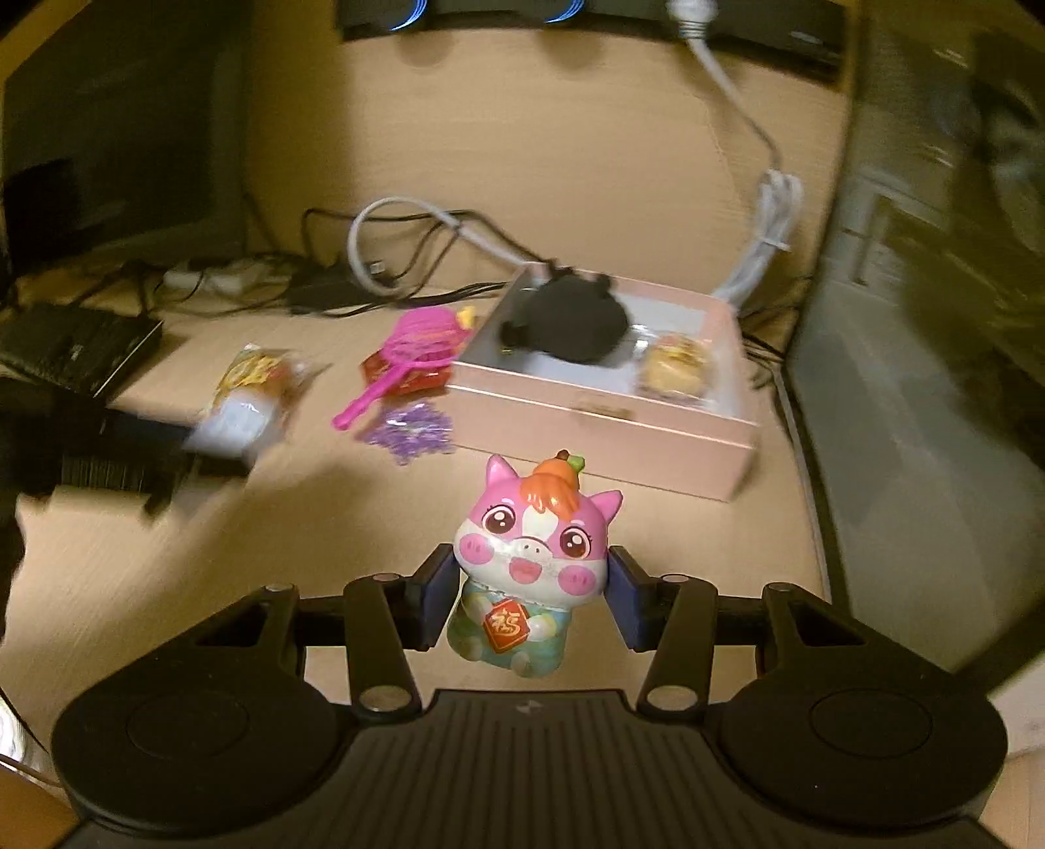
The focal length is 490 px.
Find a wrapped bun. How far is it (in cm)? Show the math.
Pixel: (676, 362)
Edge pixels: (645, 354), (708, 380)
Size in the image = sqrt((708 - 645)**2 + (380 - 354)**2) = 68 px
Real size ~ 5.6 cm
Distance from the camera = focal length * real size / size in the image = 490 * 5.6 / 68 = 40.4 cm
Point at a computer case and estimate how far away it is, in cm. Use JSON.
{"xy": [915, 392], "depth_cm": 19.7}
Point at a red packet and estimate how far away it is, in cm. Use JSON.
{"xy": [383, 369], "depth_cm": 38.1}
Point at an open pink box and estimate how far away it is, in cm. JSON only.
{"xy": [588, 424], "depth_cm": 29.9}
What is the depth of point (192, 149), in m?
0.326
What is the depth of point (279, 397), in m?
0.344
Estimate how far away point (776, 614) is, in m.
0.075
